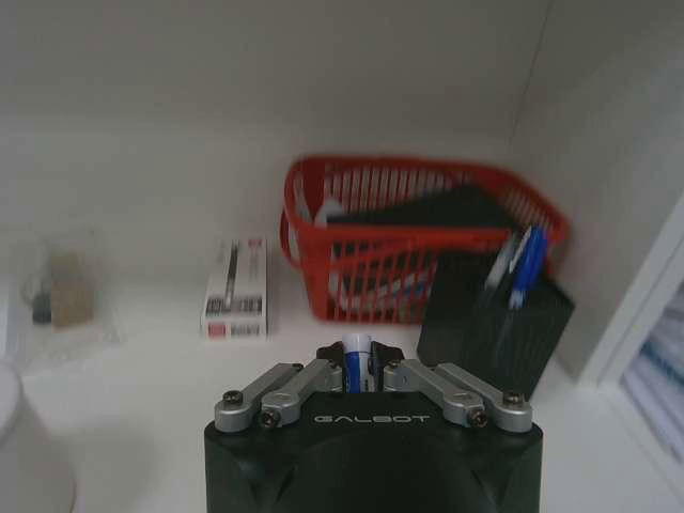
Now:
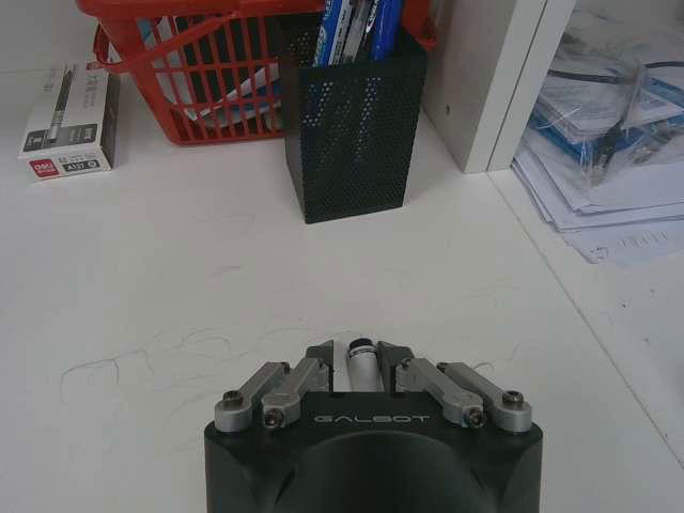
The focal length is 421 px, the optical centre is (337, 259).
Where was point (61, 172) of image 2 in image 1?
[227, 334]
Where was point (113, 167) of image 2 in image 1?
[268, 333]
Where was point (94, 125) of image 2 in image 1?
[259, 299]
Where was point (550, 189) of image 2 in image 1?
[667, 414]
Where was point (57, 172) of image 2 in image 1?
[224, 334]
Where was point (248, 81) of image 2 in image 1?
[398, 282]
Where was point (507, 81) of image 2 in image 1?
[626, 318]
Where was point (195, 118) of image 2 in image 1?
[345, 303]
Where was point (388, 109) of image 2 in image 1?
[536, 338]
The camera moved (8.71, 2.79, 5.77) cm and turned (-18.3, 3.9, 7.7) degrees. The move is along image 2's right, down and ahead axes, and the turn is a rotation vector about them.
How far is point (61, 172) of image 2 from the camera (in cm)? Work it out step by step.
Match in image 1: (227, 334)
Lens distortion: small
Without the rotation = (227, 334) rotated by (18.3, -3.9, -7.7) degrees = (199, 215)
Parallax in x = 199 - 61 = 138 px
Pixels from centre = 199 - 337 = -138 px
Depth = (focal length * move right - pixels from centre * move ahead) / parallax = (421 * 8.71 - (-138) * 5.77) / 138 = (3666.91 - (-796.26)) / 138 = 4463.17 / 138 = 32.3 cm
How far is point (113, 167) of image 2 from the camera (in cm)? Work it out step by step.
Match in image 1: (268, 333)
Lens distortion: small
Without the rotation = (268, 333) rotated by (18.3, -3.9, -7.7) degrees = (240, 208)
Parallax in x = 240 - 113 = 127 px
Pixels from centre = 240 - 337 = -97 px
Depth = (focal length * move right - pixels from centre * move ahead) / parallax = (421 * 8.71 - (-97) * 5.77) / 127 = (3666.91 - (-559.69)) / 127 = 4226.6 / 127 = 33.3 cm
